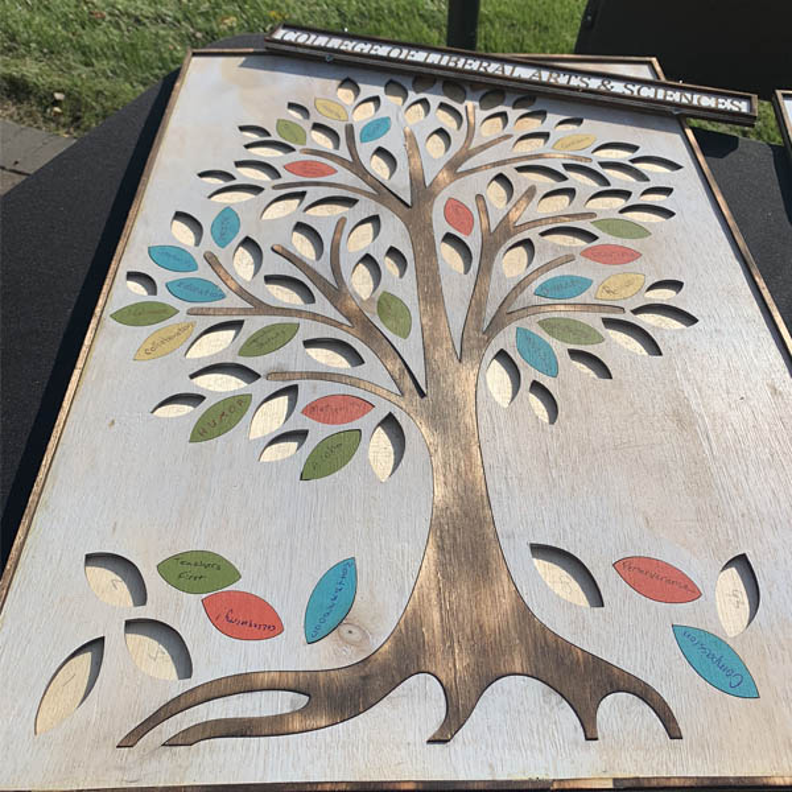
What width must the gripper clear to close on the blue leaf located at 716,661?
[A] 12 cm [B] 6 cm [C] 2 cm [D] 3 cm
D
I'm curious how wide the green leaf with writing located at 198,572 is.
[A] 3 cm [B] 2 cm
A
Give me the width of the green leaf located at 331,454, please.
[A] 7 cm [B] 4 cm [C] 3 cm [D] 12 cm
C
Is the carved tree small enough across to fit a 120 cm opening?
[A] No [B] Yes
B
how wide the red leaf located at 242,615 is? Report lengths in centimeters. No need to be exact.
3 cm.
